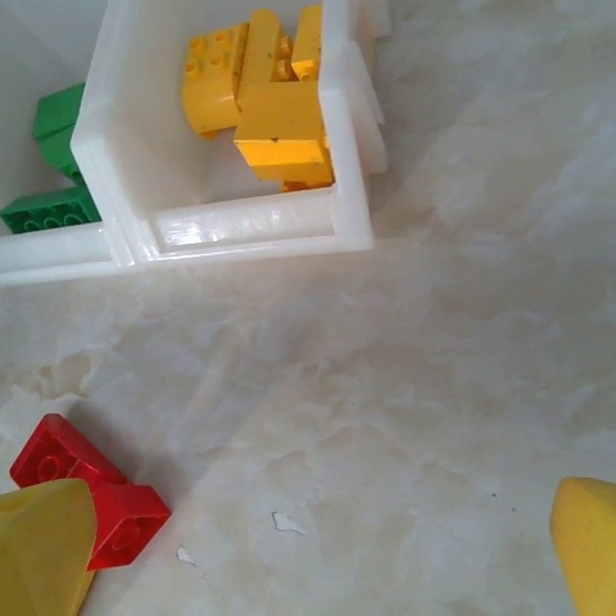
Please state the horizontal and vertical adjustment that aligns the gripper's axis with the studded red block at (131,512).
Left: 8.2 cm, then down: 9.9 cm
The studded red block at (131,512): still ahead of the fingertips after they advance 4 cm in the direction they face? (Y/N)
Y
